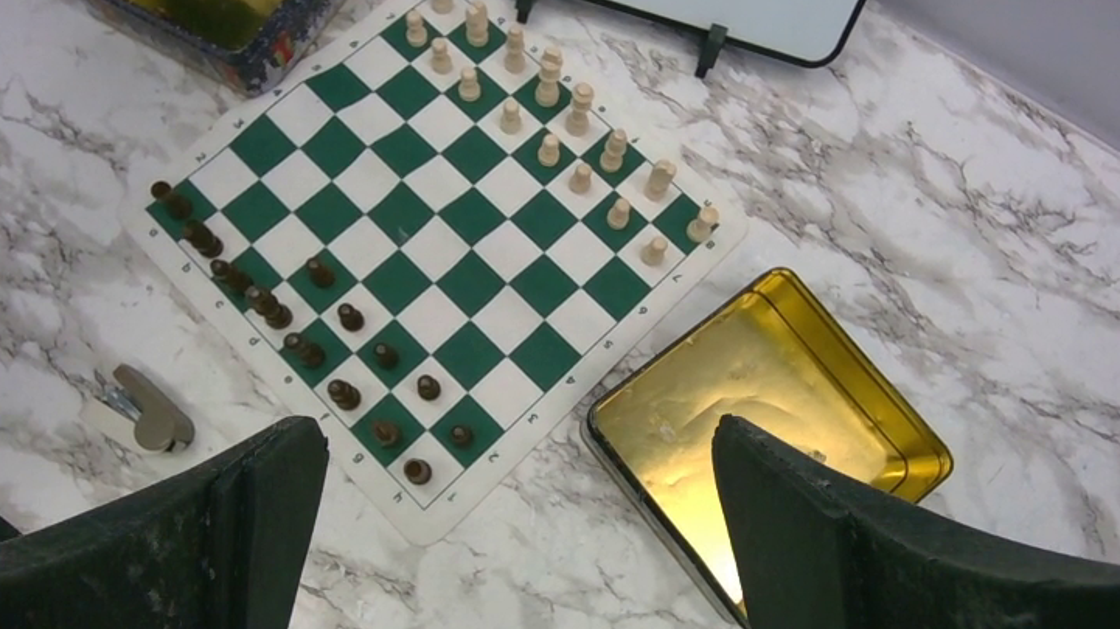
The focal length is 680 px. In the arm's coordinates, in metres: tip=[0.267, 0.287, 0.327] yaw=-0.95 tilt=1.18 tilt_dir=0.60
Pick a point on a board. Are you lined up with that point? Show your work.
Board: at (359, 170)
Spot straight below the gripper: (503, 514)
Offset right in the image ≈ -0.110 m
Offset up in the image ≈ 0.246 m
Image right, in the arm's axes = (cos(yaw), sin(yaw)) = (cos(-0.95), sin(-0.95)) = (0.582, -0.813)
Image up, in the arm's axes = (-sin(yaw), cos(yaw)) = (0.813, 0.582)
Move = offset right × image right + offset up × image up = -0.110 × (0.582, -0.813) + 0.246 × (0.813, 0.582) = (0.136, 0.233) m
Target = tip + move = (0.267, 0.287) + (0.136, 0.233) = (0.403, 0.520) m
Distance to move = √(0.136² + 0.233²) = 0.270 m
Lined up (within 0.02 m)? 0.270 ≥ 0.02, so no
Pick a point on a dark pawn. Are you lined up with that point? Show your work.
Dark pawn: at (199, 238)
Spot straight below the gripper: (503, 514)
Offset right in the image ≈ -0.207 m
Offset up in the image ≈ 0.176 m
Image right, in the arm's axes = (cos(yaw), sin(yaw)) = (cos(-0.95), sin(-0.95)) = (0.582, -0.813)
Image up, in the arm's axes = (-sin(yaw), cos(yaw)) = (0.813, 0.582)
Move = offset right × image right + offset up × image up = -0.207 × (0.582, -0.813) + 0.176 × (0.813, 0.582) = (0.023, 0.271) m
Target = tip + move = (0.267, 0.287) + (0.023, 0.271) = (0.290, 0.558) m
Distance to move = √(0.023² + 0.271²) = 0.272 m
Lined up (within 0.02 m)? 0.272 ≥ 0.02, so no
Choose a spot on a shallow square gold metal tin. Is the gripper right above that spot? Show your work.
Shallow square gold metal tin: at (766, 364)
Spot straight below the gripper: (503, 514)
Offset right in the image ≈ 0.185 m
Offset up in the image ≈ 0.102 m
Image right, in the arm's axes = (cos(yaw), sin(yaw)) = (cos(-0.95), sin(-0.95)) = (0.582, -0.813)
Image up, in the arm's axes = (-sin(yaw), cos(yaw)) = (0.813, 0.582)
Move = offset right × image right + offset up × image up = 0.185 × (0.582, -0.813) + 0.102 × (0.813, 0.582) = (0.191, -0.091) m
Target = tip + move = (0.267, 0.287) + (0.191, -0.091) = (0.458, 0.196) m
Distance to move = √(0.191² + (-0.091)²) = 0.212 m
Lined up (within 0.02 m)? 0.212 ≥ 0.02, so no
